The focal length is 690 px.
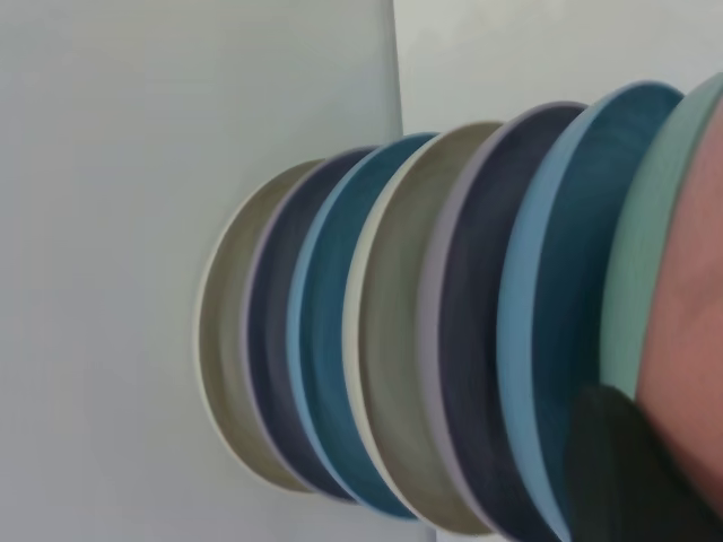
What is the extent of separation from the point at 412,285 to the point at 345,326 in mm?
37

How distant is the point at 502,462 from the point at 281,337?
121mm

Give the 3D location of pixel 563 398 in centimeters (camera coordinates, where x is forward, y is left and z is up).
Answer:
(22.5, -6.3, -3.8)

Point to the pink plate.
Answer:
(690, 283)

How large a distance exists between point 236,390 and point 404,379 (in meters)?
0.106

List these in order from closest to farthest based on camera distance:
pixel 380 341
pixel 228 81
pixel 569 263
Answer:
pixel 569 263 < pixel 380 341 < pixel 228 81

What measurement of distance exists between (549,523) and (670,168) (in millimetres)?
125

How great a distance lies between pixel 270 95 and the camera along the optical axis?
0.425 metres

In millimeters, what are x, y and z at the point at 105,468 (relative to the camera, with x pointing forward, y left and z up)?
(360, 136, -97)

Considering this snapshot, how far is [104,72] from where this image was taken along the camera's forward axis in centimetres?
36.1

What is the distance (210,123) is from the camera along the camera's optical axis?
0.398 metres

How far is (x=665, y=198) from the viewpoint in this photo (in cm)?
19.6

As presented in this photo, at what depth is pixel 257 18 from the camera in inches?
16.55

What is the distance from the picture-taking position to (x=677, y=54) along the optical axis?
0.372 m

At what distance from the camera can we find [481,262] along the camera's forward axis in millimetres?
255

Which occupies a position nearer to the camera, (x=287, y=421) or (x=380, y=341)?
(x=380, y=341)

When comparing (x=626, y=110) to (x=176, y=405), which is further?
(x=176, y=405)

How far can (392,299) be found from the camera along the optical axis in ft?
0.955
